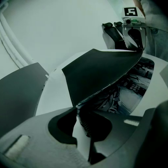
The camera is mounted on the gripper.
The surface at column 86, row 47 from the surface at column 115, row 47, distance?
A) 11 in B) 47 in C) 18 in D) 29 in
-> D
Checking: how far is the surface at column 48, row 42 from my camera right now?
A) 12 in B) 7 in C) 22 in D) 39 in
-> C
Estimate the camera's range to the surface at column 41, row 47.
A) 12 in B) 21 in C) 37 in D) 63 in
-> B
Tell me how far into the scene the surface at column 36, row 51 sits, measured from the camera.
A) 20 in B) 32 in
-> A
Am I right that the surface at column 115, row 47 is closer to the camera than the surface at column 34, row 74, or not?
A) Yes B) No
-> B
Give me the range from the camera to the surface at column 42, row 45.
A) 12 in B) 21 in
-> B
